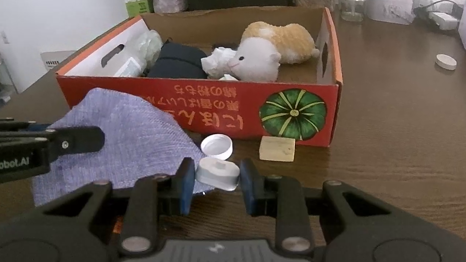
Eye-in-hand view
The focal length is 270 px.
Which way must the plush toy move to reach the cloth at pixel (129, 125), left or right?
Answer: left
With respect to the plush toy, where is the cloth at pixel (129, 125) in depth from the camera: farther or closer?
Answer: closer
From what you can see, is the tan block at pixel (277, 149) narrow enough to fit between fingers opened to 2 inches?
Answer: Yes
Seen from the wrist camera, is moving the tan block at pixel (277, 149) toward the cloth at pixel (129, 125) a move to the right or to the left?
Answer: left
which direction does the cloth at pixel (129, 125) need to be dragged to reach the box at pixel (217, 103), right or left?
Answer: right
